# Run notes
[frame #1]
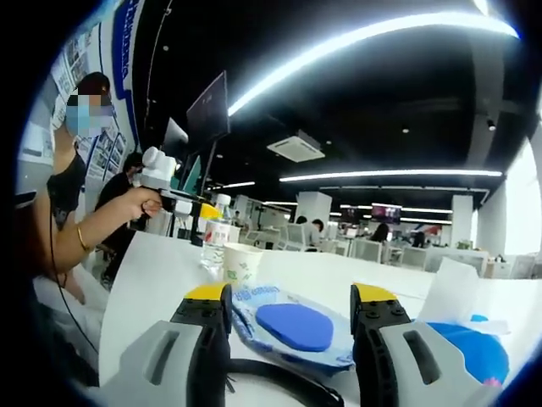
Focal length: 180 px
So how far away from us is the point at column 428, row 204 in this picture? Roughly 13.4 feet from the viewpoint.
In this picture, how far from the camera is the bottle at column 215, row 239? Around 1.2 feet.
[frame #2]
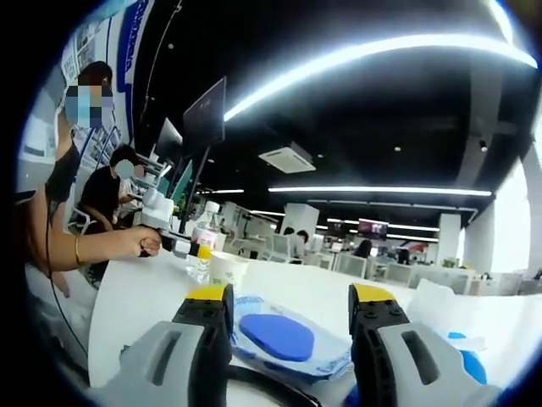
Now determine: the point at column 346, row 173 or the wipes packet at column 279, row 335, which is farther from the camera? The point at column 346, row 173 is the farther one.
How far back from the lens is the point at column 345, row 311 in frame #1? Maybe 0.9 feet.
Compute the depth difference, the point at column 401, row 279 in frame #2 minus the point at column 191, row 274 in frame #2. The point at column 401, row 279 in frame #2 sits 5.5 feet further back.
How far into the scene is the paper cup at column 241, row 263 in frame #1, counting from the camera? The depth is 0.9 feet.
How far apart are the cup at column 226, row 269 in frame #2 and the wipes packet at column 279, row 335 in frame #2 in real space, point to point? That's roughly 0.5 feet.
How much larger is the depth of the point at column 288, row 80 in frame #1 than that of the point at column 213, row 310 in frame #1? by 6.8 feet
